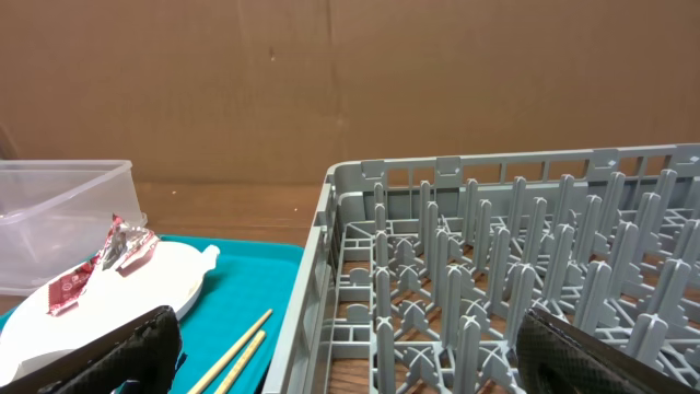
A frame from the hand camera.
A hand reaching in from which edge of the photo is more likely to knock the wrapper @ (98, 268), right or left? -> Left
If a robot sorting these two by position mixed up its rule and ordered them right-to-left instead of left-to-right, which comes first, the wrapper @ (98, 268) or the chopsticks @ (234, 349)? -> The chopsticks
